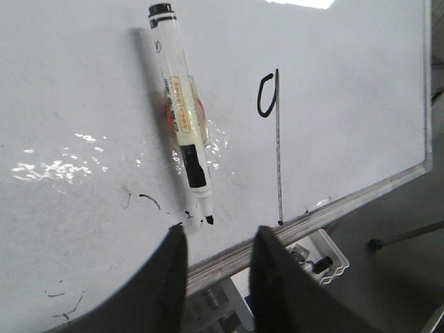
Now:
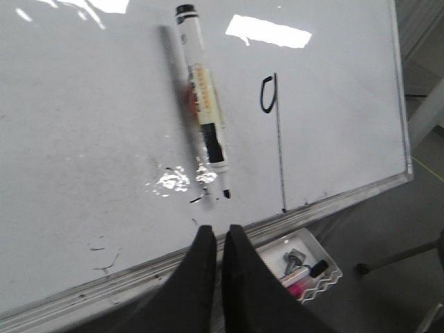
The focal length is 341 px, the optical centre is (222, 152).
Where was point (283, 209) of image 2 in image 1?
[279, 222]
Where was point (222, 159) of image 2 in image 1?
[204, 184]
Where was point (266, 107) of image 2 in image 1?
[263, 110]
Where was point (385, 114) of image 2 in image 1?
[405, 103]
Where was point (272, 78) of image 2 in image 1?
[273, 75]
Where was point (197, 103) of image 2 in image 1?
[175, 121]
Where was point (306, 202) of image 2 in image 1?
[306, 211]
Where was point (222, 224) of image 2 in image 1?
[207, 247]
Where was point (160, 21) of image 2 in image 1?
[132, 23]
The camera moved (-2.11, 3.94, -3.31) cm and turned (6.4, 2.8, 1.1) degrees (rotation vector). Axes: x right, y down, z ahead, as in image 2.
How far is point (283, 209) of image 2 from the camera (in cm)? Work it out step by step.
Same point in image 1: (279, 222)
Lens distortion: small
With the camera's turn undone = (279, 222) rotated by (-6.4, -2.8, -1.1) degrees = (265, 261)
Shift in y = 261 - 209 = 52 px
Pixels from centre = 261 - 152 = 109 px
Depth = (focal length * move down - pixels from centre * move ahead) / shift = (341 * 3.94 - 109 * (-3.31)) / 52 = (1343.54 - (-360.79)) / 52 = 1704.33 / 52 = 32.8 cm
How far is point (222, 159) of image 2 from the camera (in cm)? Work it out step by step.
Same point in image 1: (204, 184)
Lens distortion: small
With the camera's turn undone = (204, 184) rotated by (-6.4, -2.8, -1.1) degrees = (188, 224)
Shift in y = 224 - 159 = 65 px
Pixels from centre = 224 - 152 = 72 px
Depth = (focal length * move down - pixels from centre * move ahead) / shift = (341 * 3.94 - 72 * (-3.31)) / 65 = (1343.54 - (-238.32)) / 65 = 1581.86 / 65 = 24.3 cm
